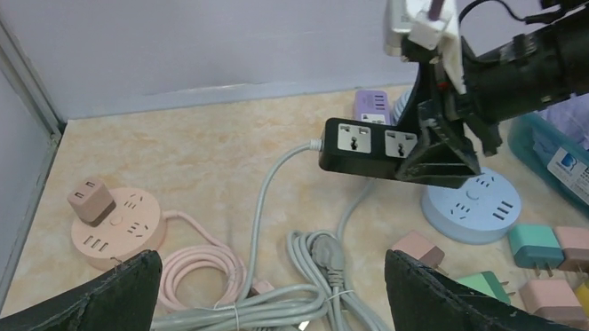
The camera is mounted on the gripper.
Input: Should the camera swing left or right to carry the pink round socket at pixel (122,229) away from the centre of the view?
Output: Right
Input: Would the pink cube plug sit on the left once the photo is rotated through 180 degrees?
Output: No
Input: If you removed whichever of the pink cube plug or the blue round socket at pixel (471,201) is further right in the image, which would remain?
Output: The pink cube plug
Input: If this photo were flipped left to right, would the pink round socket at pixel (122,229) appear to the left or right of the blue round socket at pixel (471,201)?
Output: Right
